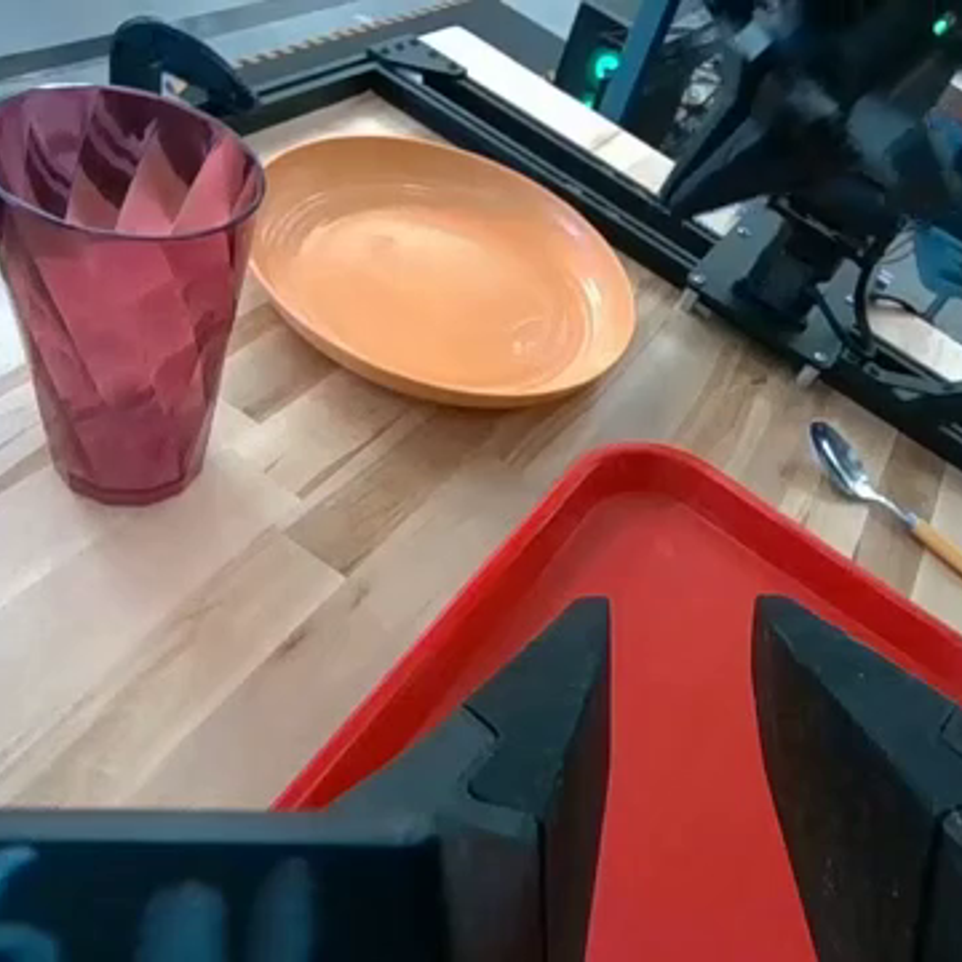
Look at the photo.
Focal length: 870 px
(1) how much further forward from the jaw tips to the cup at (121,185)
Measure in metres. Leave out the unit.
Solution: 0.257
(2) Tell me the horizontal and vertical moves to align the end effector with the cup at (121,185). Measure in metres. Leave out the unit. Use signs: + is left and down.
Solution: [+0.203, -0.052]
